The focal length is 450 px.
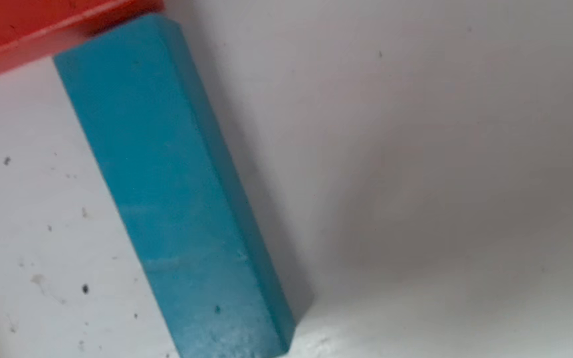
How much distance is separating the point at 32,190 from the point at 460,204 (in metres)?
0.125

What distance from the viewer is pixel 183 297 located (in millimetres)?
125

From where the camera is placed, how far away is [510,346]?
0.413 ft

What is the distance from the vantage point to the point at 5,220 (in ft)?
0.480

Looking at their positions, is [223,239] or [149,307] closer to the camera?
[223,239]

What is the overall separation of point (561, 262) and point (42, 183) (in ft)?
0.501

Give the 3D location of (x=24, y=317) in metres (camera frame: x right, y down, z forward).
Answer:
(-0.077, 0.039, 0.150)

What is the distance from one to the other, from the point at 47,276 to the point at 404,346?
10.9 cm

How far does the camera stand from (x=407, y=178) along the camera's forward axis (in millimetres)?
125

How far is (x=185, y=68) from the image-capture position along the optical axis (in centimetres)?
12.3

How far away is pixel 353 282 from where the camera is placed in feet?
0.432

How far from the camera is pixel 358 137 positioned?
125mm

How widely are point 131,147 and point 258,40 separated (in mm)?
42

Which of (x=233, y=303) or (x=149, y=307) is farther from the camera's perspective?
(x=149, y=307)

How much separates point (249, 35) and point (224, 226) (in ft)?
0.161

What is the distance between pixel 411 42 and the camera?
11.9 cm

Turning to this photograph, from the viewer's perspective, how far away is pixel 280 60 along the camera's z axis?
0.126 metres

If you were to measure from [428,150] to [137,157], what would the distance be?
78 millimetres

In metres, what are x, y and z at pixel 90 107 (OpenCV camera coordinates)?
(-0.048, -0.017, 0.122)

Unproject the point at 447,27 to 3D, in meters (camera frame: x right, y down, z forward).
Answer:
(0.044, -0.039, 0.117)
